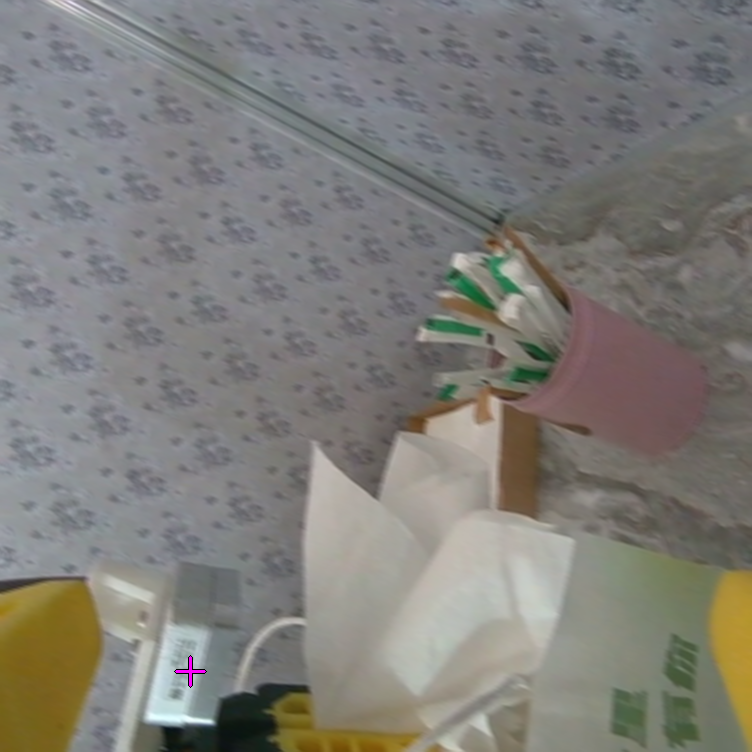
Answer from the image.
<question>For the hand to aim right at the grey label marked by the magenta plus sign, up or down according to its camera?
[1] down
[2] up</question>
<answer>[1]</answer>
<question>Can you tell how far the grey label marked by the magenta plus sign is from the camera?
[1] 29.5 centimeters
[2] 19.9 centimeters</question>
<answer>[2]</answer>
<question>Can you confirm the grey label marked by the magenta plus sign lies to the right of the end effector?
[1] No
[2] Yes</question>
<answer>[1]</answer>
